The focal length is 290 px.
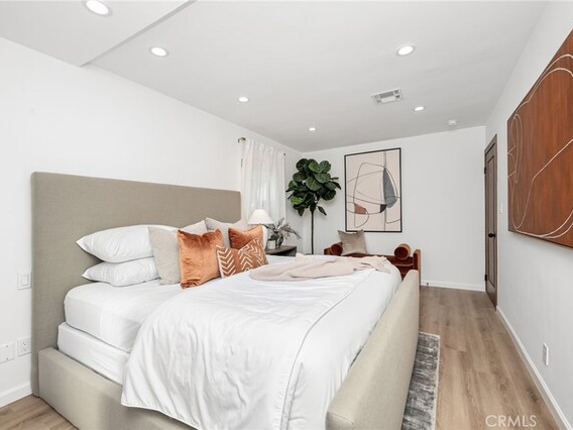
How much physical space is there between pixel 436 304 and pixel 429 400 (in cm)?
213

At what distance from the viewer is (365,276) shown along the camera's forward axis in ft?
6.81

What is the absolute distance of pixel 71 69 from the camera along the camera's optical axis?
222 centimetres

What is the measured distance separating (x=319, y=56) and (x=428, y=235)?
11.4 ft

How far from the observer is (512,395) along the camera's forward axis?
1.87 metres

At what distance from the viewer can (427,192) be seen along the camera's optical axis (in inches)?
181

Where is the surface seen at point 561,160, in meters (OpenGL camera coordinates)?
(1.46, 0.29, -1.50)

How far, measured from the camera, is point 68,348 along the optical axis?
1.89 metres

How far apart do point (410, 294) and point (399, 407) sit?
799mm

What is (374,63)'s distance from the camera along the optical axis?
2366 millimetres

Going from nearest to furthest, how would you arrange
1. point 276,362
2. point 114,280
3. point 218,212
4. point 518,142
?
point 276,362 < point 114,280 < point 518,142 < point 218,212

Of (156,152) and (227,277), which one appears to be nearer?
(227,277)

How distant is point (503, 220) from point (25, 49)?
4387 millimetres

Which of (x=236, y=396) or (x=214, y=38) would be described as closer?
(x=236, y=396)

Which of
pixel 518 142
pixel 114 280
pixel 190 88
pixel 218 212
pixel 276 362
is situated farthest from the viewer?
pixel 218 212

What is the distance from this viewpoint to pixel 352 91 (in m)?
2.92

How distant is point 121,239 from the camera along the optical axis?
2063mm

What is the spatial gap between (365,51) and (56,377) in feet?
10.1

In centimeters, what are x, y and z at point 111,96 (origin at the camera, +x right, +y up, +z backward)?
(-151, 103, -248)

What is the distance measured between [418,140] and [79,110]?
14.6 feet

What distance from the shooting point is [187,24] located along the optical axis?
189 cm

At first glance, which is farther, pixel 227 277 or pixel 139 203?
pixel 139 203

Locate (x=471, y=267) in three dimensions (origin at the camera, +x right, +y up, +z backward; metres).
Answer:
(2.79, -0.80, -4.29)
